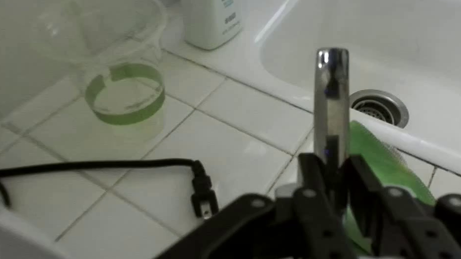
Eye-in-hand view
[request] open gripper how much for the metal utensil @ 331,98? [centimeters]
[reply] About 1.6 cm
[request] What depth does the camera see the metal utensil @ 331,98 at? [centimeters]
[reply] About 16.3 cm
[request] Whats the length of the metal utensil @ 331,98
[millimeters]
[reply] About 55 mm
